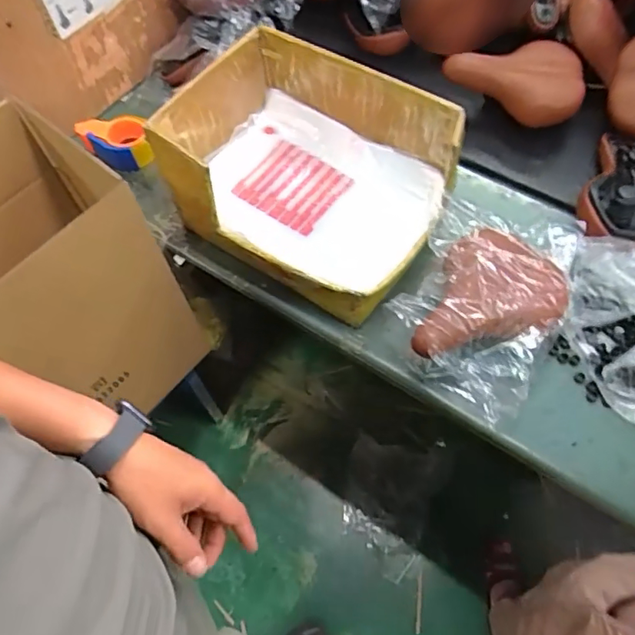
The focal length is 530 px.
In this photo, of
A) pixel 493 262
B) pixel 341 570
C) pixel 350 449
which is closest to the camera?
pixel 493 262

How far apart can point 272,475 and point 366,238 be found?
0.770m

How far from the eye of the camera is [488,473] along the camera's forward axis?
1342mm

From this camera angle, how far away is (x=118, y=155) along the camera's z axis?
3.331ft

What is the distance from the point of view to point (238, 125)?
0.980 meters

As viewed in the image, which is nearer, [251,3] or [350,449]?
[251,3]

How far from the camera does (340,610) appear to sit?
4.231ft

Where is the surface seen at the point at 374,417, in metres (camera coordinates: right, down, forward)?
(0.160, 0.279, 1.494)

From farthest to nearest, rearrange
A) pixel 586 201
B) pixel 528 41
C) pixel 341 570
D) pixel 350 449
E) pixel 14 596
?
pixel 350 449 > pixel 341 570 > pixel 528 41 > pixel 586 201 > pixel 14 596

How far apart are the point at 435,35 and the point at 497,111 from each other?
0.760 ft

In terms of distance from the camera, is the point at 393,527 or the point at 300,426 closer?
the point at 393,527

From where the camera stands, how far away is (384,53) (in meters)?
1.112

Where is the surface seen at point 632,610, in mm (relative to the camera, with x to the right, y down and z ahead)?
(342, 318, 580)

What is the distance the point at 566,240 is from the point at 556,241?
15 mm

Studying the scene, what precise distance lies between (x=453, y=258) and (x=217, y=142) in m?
0.457

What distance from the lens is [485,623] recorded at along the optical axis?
49.14 inches

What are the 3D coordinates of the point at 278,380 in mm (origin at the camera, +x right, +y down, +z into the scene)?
(-113, 182, 1547)

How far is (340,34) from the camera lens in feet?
3.769

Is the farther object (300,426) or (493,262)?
(300,426)

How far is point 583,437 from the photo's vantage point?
770mm

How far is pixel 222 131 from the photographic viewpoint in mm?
919

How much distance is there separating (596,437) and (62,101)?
1078mm

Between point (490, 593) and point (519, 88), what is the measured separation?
3.662 feet
